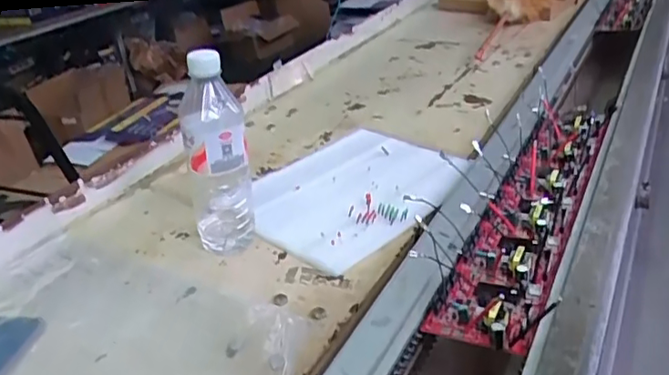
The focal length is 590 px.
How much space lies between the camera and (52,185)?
1580 mm

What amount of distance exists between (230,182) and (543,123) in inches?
17.65

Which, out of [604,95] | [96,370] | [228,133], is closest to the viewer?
[96,370]

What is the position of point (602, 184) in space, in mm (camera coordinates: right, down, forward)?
(318, -4, 695)

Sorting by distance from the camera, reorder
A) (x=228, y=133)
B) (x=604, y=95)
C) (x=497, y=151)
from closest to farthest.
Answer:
1. (x=228, y=133)
2. (x=497, y=151)
3. (x=604, y=95)

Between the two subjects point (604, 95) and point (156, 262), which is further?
point (604, 95)

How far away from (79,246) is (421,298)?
0.404 m

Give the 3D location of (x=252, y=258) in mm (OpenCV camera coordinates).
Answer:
(-93, 81, 664)

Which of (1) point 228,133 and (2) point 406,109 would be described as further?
(2) point 406,109

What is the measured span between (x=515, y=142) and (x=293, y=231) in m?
0.355

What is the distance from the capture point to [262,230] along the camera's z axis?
0.691 meters

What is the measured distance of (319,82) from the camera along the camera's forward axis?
3.687 ft

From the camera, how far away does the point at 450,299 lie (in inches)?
21.74

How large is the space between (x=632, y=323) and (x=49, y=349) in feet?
1.821

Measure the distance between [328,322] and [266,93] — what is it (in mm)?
554

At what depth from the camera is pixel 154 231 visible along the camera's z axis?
0.712m

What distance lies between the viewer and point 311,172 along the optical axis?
0.783 m

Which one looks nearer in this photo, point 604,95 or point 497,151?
point 497,151

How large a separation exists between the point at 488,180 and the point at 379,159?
0.172 meters

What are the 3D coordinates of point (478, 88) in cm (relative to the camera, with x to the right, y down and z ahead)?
(26.6, -18.3, 108.7)

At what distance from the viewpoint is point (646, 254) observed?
65.1cm

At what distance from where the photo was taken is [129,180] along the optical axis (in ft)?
2.613

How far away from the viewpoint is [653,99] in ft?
3.218
